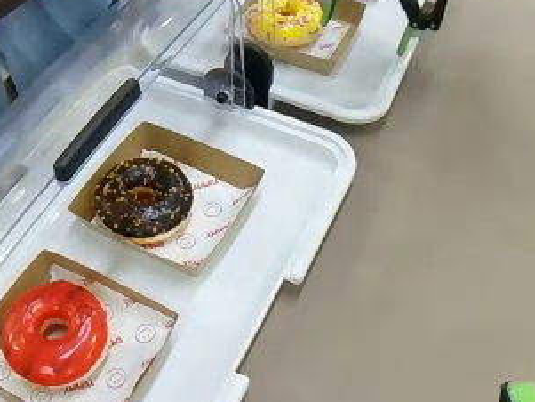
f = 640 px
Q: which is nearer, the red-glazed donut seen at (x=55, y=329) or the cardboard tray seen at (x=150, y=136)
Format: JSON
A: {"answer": "red-glazed donut"}
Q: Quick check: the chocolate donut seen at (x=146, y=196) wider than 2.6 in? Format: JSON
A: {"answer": true}
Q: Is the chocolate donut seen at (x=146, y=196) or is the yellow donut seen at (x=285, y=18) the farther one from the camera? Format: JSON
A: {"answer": "yellow donut"}
